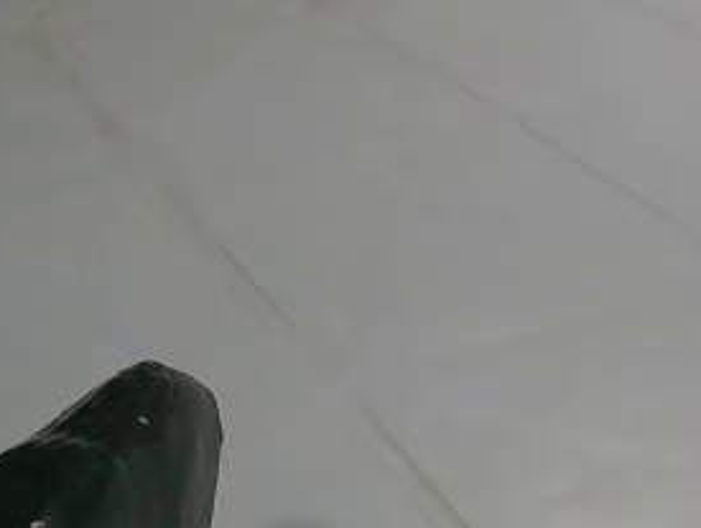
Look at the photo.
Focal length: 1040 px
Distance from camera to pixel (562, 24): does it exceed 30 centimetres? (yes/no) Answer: yes
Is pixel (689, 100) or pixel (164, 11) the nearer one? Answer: pixel (689, 100)
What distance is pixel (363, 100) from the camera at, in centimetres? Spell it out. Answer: thirty-four centimetres
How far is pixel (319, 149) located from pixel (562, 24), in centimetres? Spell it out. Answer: fifteen centimetres
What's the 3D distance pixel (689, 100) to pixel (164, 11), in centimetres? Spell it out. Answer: twenty centimetres
